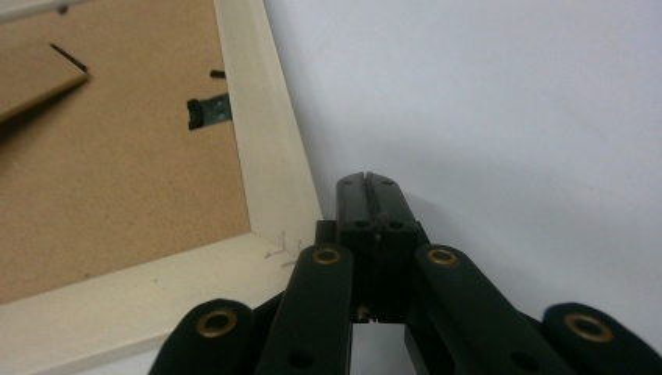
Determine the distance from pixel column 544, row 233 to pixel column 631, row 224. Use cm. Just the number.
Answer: 3.0
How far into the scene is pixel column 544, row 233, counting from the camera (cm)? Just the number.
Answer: 11.7
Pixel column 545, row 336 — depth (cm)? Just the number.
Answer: 5.6
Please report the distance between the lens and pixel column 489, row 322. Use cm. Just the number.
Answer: 5.4
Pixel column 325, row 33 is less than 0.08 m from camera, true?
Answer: no
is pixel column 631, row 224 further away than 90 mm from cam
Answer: yes
